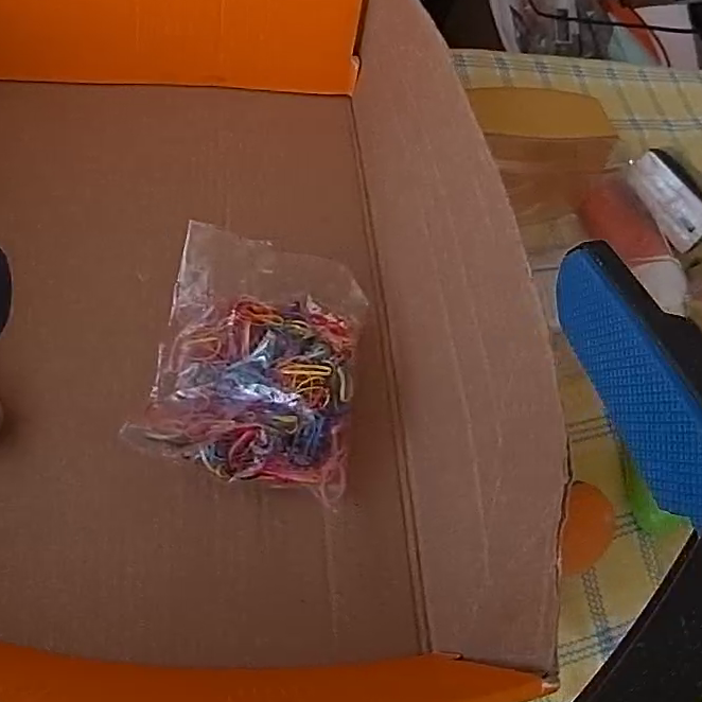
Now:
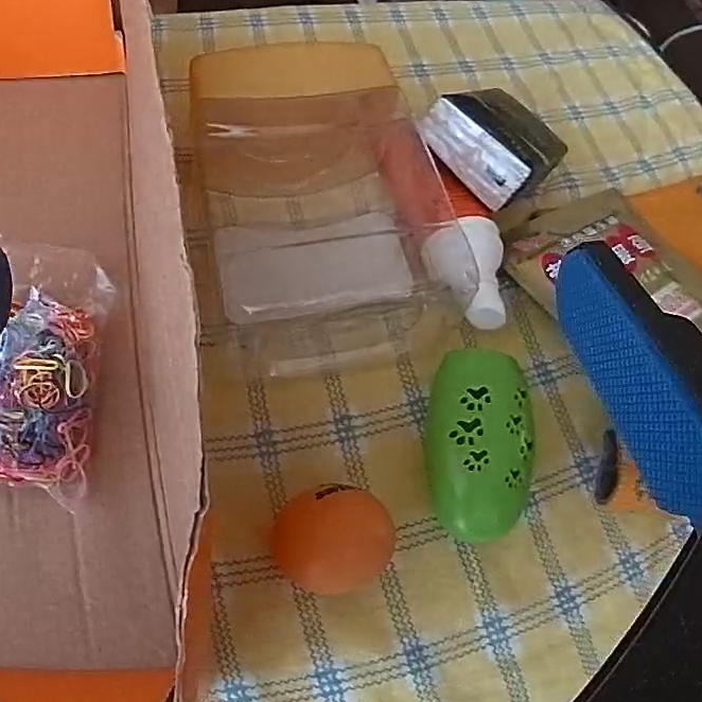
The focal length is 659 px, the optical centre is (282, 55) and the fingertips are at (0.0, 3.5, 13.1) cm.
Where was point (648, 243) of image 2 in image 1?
out of view
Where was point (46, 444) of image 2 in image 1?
[316, 447]
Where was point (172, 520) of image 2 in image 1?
[423, 518]
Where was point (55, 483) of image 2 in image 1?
[320, 484]
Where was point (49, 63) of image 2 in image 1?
[278, 77]
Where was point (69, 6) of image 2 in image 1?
[318, 26]
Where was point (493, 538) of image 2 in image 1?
[677, 529]
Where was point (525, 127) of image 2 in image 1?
out of view
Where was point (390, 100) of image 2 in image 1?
[605, 149]
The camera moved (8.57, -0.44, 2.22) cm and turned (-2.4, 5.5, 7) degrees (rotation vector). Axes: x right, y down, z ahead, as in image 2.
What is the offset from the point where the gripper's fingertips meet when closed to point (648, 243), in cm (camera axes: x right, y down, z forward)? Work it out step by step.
In image 1: out of view, so can't triangulate
Estimated depth ≈ 26.8 cm
Right of the camera ≈ 17.3 cm
Down from the camera ≈ 8.9 cm
Offset = (right, down, depth) - fingertips = (17.3, 8.9, 26.8) - (0.0, 3.5, 13.1) = (17.3, 5.4, 13.7) cm
Would closing now pinch that exact spot? no
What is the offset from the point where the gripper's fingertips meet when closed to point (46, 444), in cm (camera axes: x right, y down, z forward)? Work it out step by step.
In image 1: (316, 447)
Lens distortion: too large to triangulate
Estimated depth ≈ 17.8 cm
Right of the camera ≈ -7.7 cm
Down from the camera ≈ 12.8 cm
Offset = (right, down, depth) - fingertips = (-7.7, 12.8, 17.8) - (0.0, 3.5, 13.1) = (-7.7, 9.3, 4.7) cm
Would closing now pinch that exact spot? no
